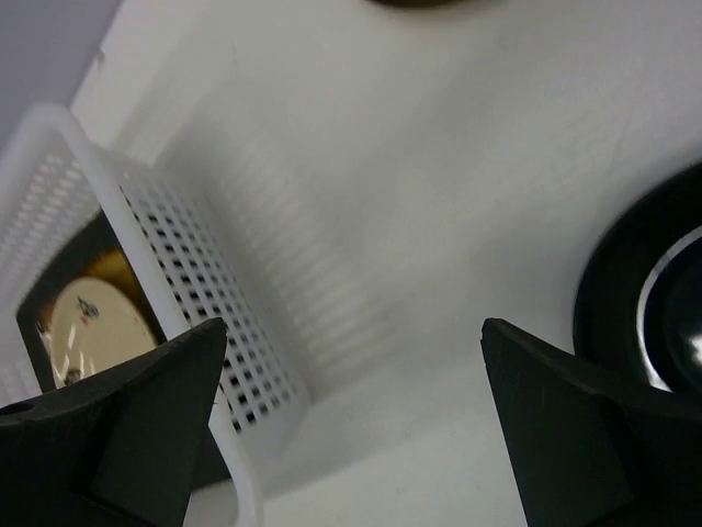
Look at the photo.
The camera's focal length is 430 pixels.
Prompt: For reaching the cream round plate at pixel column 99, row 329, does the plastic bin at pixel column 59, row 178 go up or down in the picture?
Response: down

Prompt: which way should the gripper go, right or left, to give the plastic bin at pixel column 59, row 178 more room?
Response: right

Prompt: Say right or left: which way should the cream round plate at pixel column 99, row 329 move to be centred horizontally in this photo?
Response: right

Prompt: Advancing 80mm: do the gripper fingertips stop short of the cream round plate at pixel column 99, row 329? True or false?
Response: true

